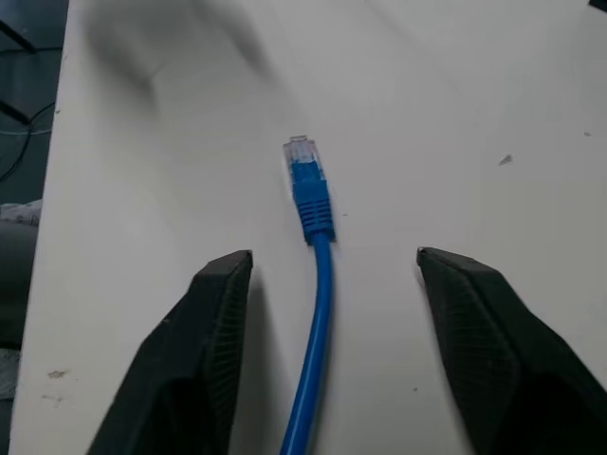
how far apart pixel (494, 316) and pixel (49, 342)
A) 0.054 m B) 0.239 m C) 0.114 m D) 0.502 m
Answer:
C)
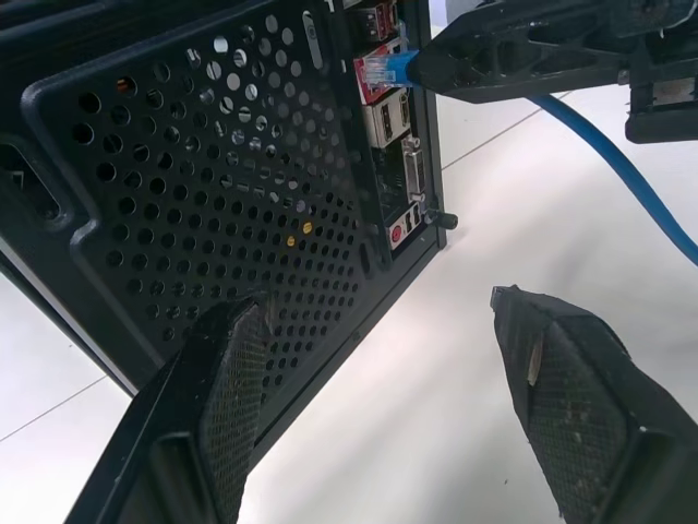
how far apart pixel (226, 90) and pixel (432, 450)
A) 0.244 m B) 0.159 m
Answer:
B)
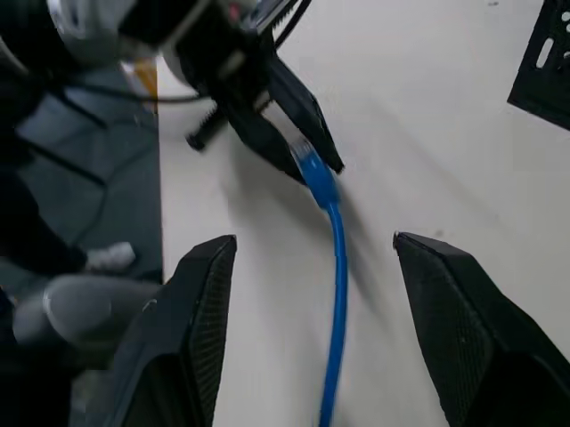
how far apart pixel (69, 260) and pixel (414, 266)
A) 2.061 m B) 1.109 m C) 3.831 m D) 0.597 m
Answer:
B)
